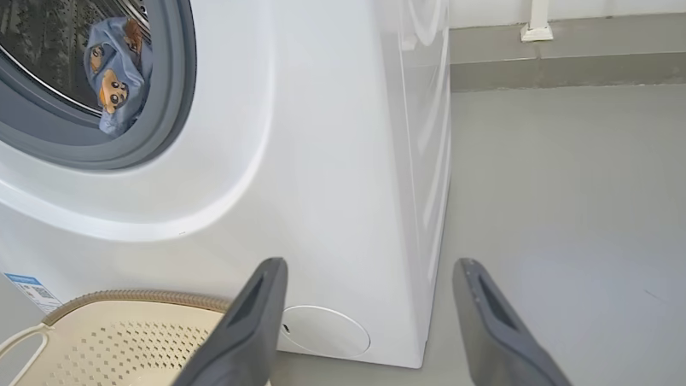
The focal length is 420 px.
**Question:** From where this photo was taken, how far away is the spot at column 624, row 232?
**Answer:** 54.8 centimeters

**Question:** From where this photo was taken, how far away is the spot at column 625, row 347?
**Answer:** 42.4 centimeters

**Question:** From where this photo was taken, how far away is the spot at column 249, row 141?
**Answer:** 31.1 centimeters

